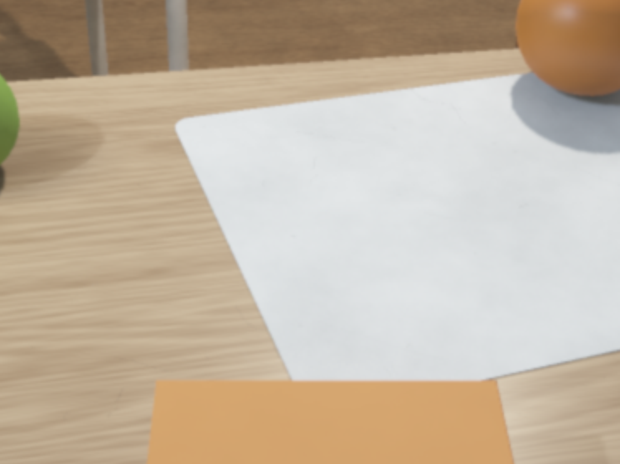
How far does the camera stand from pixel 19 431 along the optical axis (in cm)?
46.4

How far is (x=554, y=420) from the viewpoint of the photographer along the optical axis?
1.564ft

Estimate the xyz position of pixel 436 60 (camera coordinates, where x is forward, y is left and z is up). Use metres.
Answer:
(0.723, -0.077, 0.104)

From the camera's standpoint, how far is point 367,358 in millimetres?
502

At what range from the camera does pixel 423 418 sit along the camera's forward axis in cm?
40.8

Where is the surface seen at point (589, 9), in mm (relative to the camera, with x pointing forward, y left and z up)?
(642, -151, 121)

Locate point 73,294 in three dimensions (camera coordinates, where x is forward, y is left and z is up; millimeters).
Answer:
(533, 104, -28)

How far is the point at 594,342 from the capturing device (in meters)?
0.515

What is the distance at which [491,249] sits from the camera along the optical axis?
1.864 feet

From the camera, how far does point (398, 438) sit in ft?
1.313

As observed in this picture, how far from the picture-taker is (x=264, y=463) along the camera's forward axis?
390mm

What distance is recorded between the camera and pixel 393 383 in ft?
1.384
